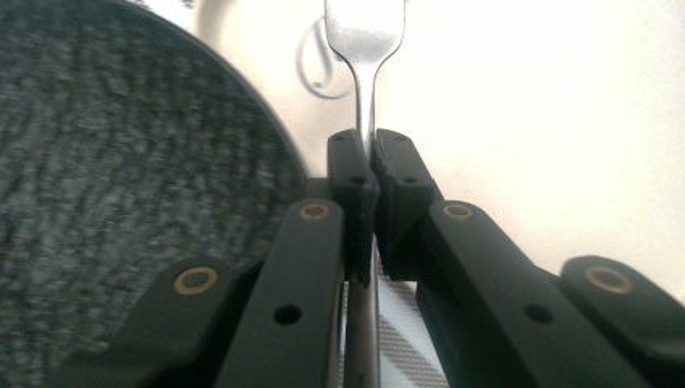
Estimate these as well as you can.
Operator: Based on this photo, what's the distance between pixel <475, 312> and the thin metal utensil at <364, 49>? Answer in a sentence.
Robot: The 3D distance between pixel <475, 312> and the thin metal utensil at <364, 49> comes to 9.1 cm.
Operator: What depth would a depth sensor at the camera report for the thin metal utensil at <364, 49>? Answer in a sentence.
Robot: From the lens, the thin metal utensil at <364, 49> is about 11.7 cm away.
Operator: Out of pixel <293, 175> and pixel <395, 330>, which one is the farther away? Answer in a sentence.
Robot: Ranking pixel <293, 175> and pixel <395, 330> by depth, the farther comes out as pixel <395, 330>.
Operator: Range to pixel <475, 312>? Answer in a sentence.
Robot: In this image, the depth of pixel <475, 312> is roughly 5.9 cm.
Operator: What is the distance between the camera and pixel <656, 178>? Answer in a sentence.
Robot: Pixel <656, 178> sits 17.5 cm from the camera.
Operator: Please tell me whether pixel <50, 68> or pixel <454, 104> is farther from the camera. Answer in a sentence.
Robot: Of the pair pixel <50, 68> and pixel <454, 104>, the one farther out is pixel <454, 104>.
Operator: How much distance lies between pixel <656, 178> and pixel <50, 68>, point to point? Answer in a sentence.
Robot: The real-world distance between pixel <656, 178> and pixel <50, 68> is approximately 26.8 cm.
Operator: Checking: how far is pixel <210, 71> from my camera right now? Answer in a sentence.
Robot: In camera coordinates, pixel <210, 71> has a depth of 12.4 cm.
